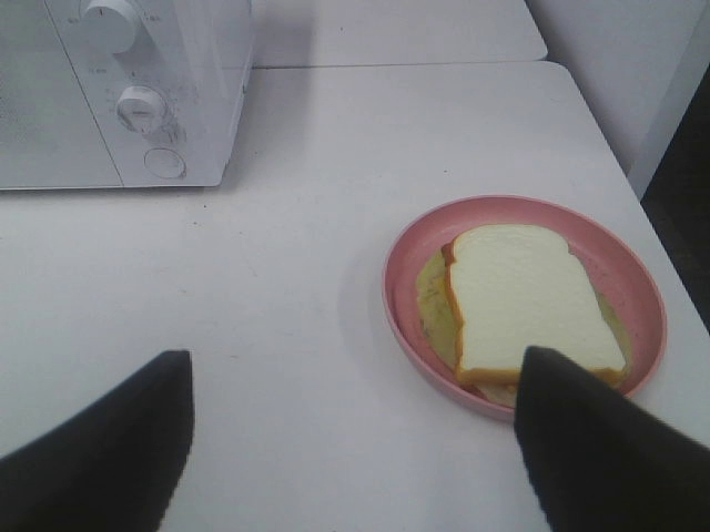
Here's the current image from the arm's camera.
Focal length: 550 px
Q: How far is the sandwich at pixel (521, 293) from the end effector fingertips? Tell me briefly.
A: 11.9 inches from the fingertips.
